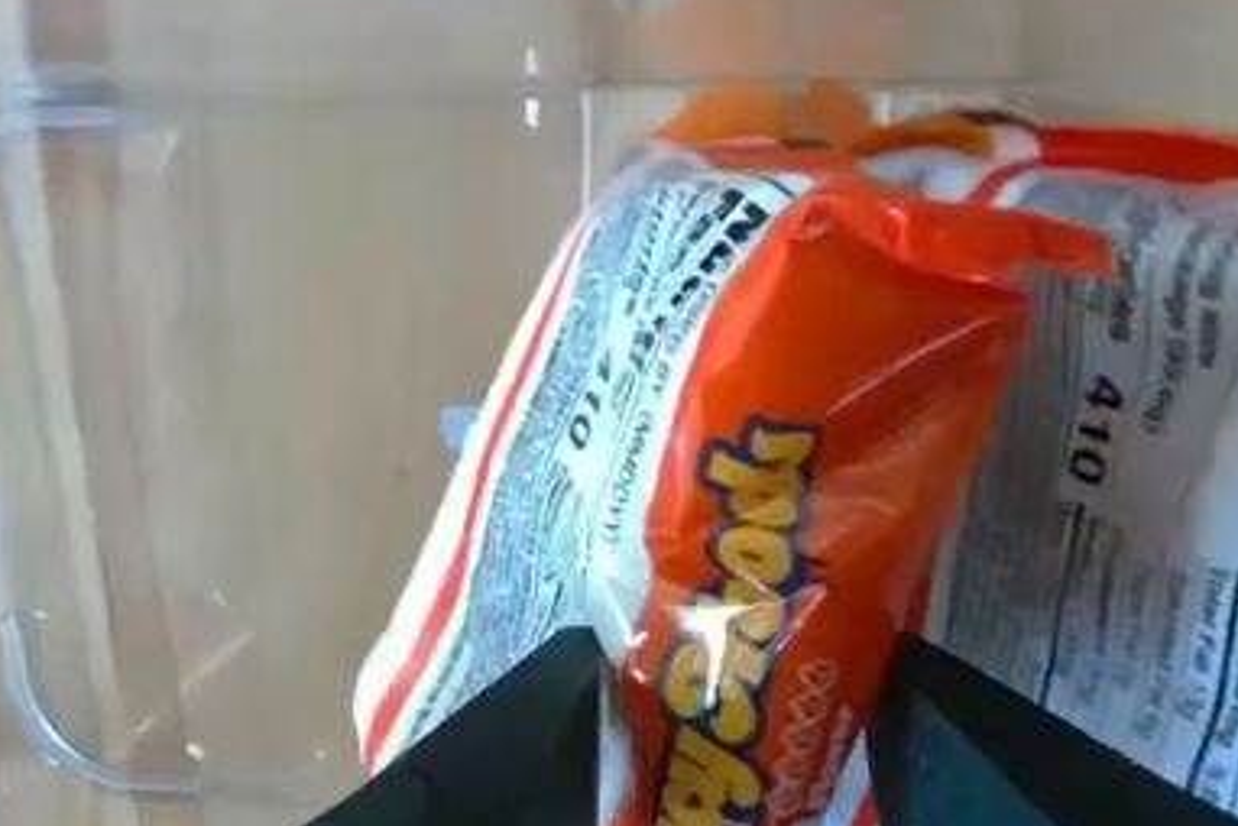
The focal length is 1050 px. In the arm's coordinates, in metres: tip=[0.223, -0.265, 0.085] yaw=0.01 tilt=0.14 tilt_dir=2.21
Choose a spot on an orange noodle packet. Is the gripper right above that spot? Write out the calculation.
Orange noodle packet: at (724, 607)
Going straight down, the gripper lands at: (748, 680)
Offset right in the image ≈ -0.003 m
Offset up in the image ≈ 0.013 m
Image right, in the arm's axes = (cos(yaw), sin(yaw)) = (cos(0.01), sin(0.01)) = (1.000, 0.010)
Image up, in the arm's axes = (-sin(yaw), cos(yaw)) = (-0.010, 1.000)
Move = offset right × image right + offset up × image up = -0.003 × (1.000, 0.010) + 0.013 × (-0.010, 1.000) = (-0.003, 0.013) m
Goal = tip + move = (0.223, -0.265) + (-0.003, 0.013) = (0.220, -0.252) m
Length of the move = √((-0.003)² + 0.013²) = 0.013 m
Lined up (within 0.02 m)? 0.013 < 0.02, so yes
